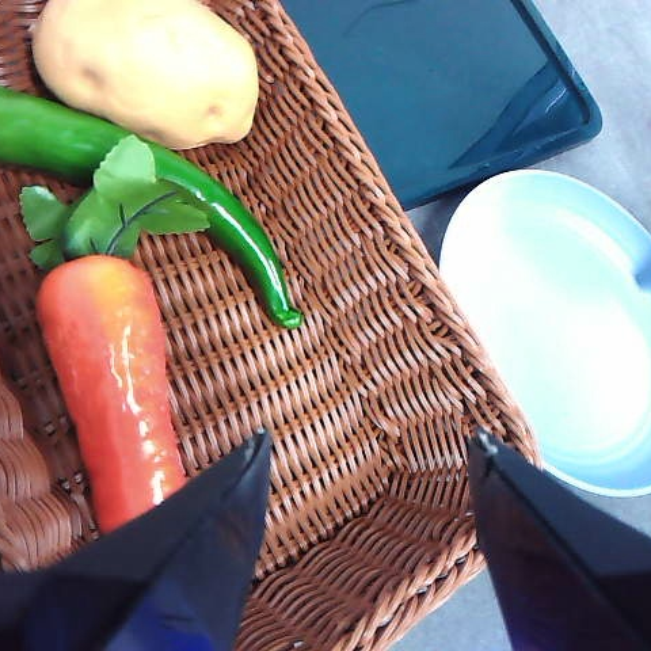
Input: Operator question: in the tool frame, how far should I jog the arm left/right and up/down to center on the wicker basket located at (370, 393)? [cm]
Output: 0.1 cm to the left, 6.1 cm down
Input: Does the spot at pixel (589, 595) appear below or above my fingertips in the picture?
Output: Below
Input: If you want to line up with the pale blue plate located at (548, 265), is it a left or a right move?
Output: Right
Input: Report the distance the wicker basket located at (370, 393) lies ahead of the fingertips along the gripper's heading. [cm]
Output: 15.6 cm
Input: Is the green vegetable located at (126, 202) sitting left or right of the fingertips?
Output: Left
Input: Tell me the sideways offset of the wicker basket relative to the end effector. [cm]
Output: 0.1 cm to the left
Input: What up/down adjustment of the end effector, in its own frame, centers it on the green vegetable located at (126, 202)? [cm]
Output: 3.4 cm up
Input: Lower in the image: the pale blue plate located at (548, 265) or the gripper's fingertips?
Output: The gripper's fingertips
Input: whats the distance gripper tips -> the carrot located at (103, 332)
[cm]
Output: 13.6 cm
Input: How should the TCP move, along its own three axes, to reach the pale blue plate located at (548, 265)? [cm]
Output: 11.2 cm to the right, 3.0 cm down, 27.6 cm forward
